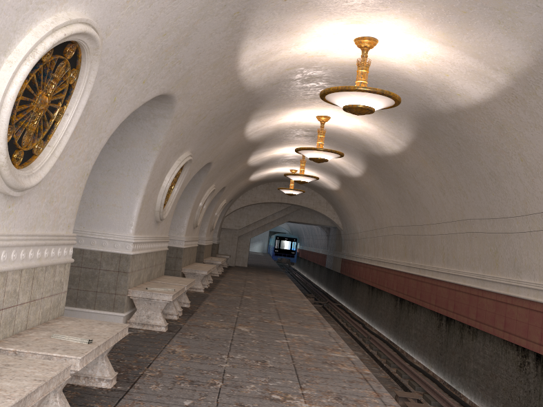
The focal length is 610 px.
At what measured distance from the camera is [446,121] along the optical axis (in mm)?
9566

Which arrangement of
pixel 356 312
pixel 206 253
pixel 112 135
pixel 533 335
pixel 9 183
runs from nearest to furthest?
pixel 9 183
pixel 112 135
pixel 533 335
pixel 206 253
pixel 356 312

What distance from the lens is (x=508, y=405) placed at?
367 inches

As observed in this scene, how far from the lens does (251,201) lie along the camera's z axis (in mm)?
26767

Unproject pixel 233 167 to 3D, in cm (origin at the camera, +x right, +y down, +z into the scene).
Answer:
(-101, -98, 1628)

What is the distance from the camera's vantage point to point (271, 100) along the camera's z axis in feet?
34.2

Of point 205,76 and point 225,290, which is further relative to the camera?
point 225,290

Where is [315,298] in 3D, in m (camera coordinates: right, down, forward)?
(2.10, 4.50, 29.08)

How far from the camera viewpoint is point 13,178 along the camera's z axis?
362 cm

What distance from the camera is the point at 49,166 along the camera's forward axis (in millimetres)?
4187

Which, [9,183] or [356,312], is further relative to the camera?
[356,312]

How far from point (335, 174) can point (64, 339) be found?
16154 mm

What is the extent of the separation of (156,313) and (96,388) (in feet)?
10.5

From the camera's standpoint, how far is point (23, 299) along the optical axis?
14.3 ft

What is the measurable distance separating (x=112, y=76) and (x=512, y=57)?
14.2 ft

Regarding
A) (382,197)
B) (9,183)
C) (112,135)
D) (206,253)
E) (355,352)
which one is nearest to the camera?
(9,183)

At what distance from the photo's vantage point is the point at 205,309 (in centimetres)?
1105

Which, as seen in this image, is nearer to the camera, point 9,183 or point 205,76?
point 9,183

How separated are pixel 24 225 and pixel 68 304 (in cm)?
411

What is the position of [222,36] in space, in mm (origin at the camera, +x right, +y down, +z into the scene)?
(-508, -1717, 6257)

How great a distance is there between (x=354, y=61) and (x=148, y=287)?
14.2 ft

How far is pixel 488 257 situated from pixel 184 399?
6.97 m

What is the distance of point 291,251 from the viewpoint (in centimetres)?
5359
